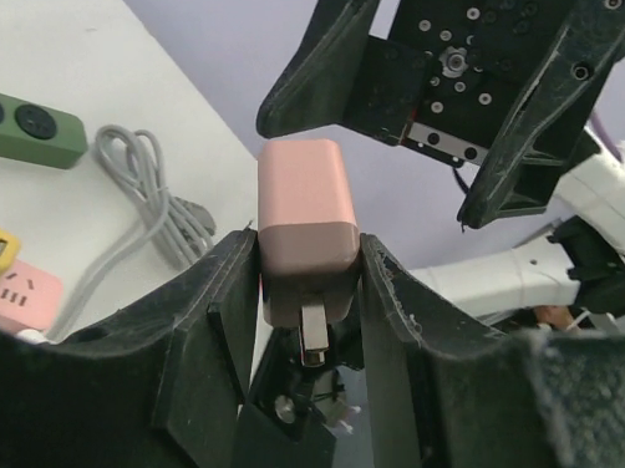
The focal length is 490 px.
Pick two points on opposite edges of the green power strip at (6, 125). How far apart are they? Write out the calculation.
Physical span: about 5.2 cm
Endpoints: (1, 156), (12, 97)
Span in the image = sqrt((12 - 1)^2 + (156 - 97)^2) = 60 px
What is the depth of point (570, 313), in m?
0.539
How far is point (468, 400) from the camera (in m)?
0.048
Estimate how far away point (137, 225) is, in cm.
49.4
